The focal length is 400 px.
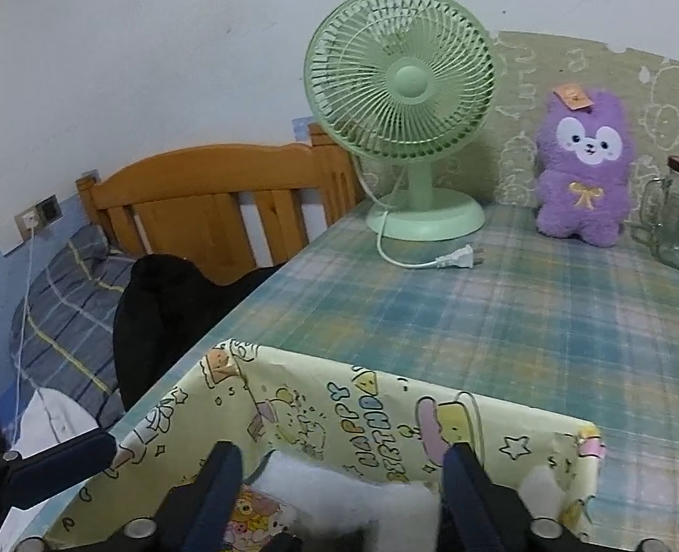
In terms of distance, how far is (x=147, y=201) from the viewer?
97.1 cm

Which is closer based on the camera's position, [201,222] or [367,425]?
[367,425]

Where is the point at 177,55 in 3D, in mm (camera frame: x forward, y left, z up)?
(722, 344, 496)

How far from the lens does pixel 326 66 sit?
392mm

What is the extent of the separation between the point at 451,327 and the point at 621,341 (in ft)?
0.55

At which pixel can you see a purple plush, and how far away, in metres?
(584, 170), 0.429 metres

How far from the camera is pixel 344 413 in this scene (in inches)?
7.30

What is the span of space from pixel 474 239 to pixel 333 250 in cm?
18.5

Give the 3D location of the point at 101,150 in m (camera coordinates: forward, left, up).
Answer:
(0.988, 0.693, 0.403)

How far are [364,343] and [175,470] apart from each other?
0.21m

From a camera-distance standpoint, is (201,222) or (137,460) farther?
(201,222)

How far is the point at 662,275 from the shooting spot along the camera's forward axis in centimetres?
37.8

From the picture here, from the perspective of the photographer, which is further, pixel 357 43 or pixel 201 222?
pixel 201 222

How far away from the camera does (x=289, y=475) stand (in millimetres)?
228

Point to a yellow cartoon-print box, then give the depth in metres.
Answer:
(410, 421), 0.169 metres

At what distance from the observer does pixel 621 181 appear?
41.9 cm

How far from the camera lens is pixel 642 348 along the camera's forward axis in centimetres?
28.4

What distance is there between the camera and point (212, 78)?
71.9 cm

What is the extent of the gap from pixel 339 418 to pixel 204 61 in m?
0.79

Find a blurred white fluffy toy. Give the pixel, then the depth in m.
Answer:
(397, 525), 0.176 m
